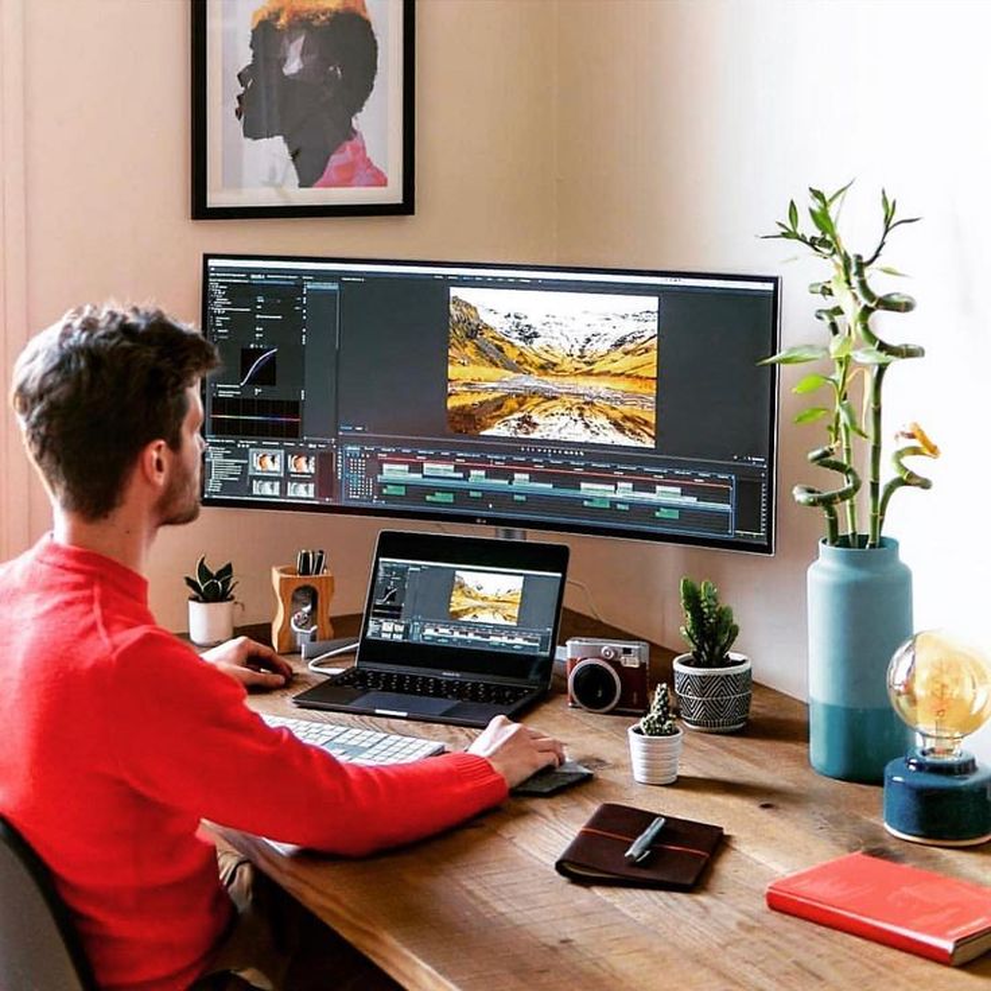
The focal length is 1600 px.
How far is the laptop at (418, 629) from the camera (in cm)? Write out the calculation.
Opposite edges: (295, 696), (545, 696)
Real size ≈ 36.2 cm
Size in pixels = 545 − 295 = 250 px
Depth = focal length × real size ÷ size in pixels = 1600 × 36.2 ÷ 250 = 231.7 cm
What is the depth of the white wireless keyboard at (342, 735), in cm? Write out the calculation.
Opposite edges: (269, 725), (446, 752)
Real size ≈ 22.4 cm
Size in pixels = √((446 − 269)² + (752 − 725)²) = 179 px
Depth = focal length × real size ÷ size in pixels = 1600 × 22.4 ÷ 179 = 200.2 cm
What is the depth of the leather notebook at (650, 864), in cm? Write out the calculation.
Opposite edges: (574, 838), (711, 868)
Real size ≈ 14.6 cm
Size in pixels = √((711 − 574)² + (868 − 838)²) = 140 px
Depth = focal length × real size ÷ size in pixels = 1600 × 14.6 ÷ 140 = 166.9 cm
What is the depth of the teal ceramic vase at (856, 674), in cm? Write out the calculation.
Opposite edges: (859, 547), (862, 783)
Real size ≈ 27.7 cm
Size in pixels = √((862 − 859)² + (783 − 547)²) = 236 px
Depth = focal length × real size ÷ size in pixels = 1600 × 27.7 ÷ 236 = 187.8 cm
